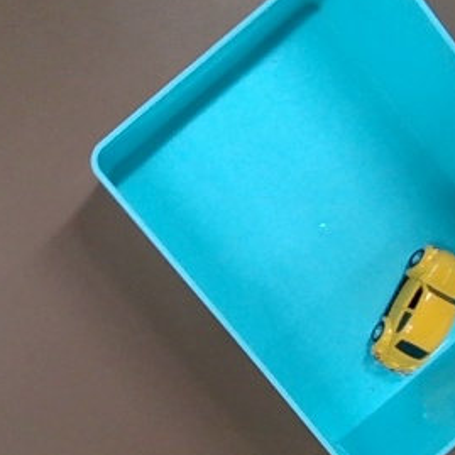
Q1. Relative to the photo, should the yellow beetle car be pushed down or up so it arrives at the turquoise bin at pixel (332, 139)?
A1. up

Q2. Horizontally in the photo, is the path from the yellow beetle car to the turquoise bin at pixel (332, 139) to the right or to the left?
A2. left

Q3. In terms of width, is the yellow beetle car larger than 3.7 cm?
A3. yes

